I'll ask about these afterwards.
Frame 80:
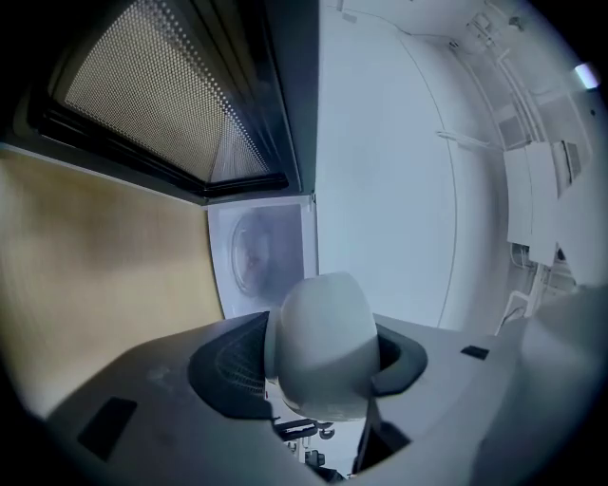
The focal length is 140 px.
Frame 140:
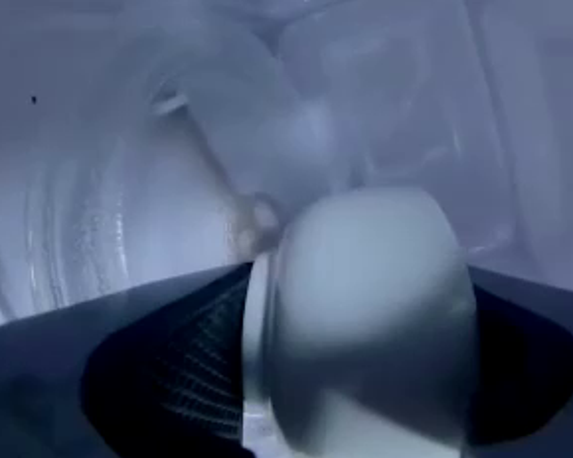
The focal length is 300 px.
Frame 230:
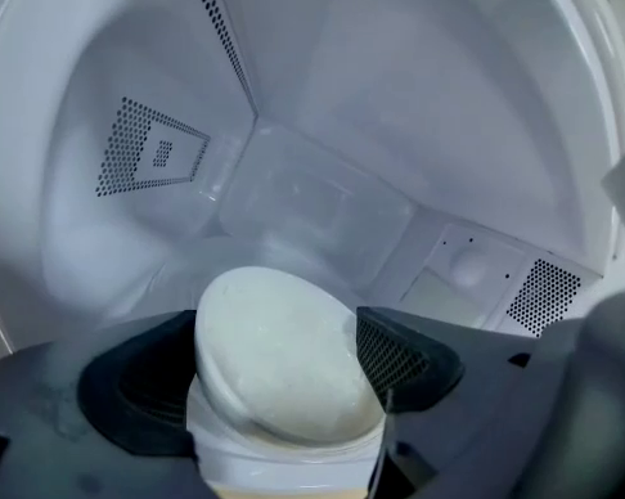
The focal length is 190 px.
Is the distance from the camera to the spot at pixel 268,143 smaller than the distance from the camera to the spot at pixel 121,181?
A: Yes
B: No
B: No
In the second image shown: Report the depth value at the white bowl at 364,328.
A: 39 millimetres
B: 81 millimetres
B: 81 millimetres
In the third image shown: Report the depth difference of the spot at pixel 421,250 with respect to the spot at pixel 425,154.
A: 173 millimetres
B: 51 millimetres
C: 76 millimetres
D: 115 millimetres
D: 115 millimetres
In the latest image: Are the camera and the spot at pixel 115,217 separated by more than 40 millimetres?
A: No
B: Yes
B: Yes
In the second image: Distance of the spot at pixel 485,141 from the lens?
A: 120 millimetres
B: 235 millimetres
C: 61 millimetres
B: 235 millimetres
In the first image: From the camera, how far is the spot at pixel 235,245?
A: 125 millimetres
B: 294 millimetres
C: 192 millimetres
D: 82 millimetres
B: 294 millimetres
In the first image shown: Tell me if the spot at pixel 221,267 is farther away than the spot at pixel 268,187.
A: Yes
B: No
A: Yes
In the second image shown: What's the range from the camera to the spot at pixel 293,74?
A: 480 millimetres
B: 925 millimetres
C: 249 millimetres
C: 249 millimetres
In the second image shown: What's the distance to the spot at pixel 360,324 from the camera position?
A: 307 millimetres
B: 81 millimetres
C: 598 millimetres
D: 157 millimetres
B: 81 millimetres
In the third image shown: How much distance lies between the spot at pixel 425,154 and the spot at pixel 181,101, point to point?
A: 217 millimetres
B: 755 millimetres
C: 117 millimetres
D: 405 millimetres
A: 217 millimetres
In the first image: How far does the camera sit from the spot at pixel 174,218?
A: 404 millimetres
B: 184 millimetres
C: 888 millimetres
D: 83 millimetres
B: 184 millimetres
